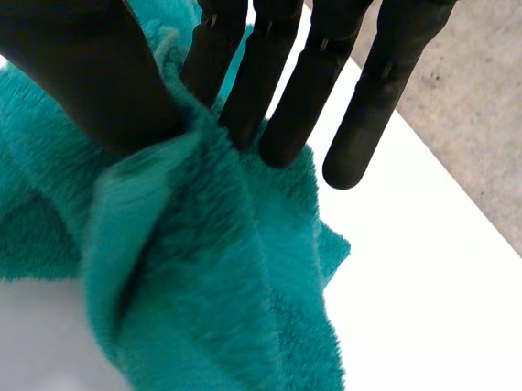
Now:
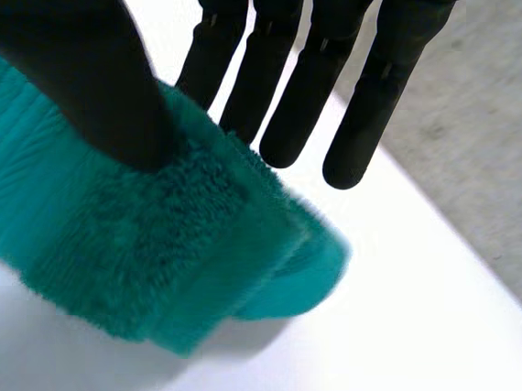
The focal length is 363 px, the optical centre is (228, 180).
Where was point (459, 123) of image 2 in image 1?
[456, 71]
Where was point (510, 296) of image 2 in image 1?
[490, 225]
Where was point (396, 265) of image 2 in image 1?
[397, 206]
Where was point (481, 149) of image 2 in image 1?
[475, 96]
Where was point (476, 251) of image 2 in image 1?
[464, 188]
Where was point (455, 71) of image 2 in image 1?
[456, 21]
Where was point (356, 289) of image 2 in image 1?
[367, 228]
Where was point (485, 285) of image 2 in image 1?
[470, 217]
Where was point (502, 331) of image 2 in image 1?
[480, 254]
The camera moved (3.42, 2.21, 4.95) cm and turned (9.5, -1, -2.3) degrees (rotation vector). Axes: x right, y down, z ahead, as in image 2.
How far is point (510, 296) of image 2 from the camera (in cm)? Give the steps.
Same point in image 1: (490, 225)
Lens distortion: small
With the camera's turn undone = (490, 225) rotated by (-9.5, 1, 2.3) degrees = (507, 300)
Parallax in y = 300 − 296 = 4 px, too small to triangulate
Depth ≈ 45.9 cm
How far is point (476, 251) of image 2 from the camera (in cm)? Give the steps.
Same point in image 1: (464, 188)
Lens distortion: small
With the camera's turn undone = (464, 188) rotated by (-9.5, 1, 2.3) degrees = (476, 259)
Parallax in y = 259 − 251 = 8 px, too small to triangulate
Depth ≈ 50.4 cm
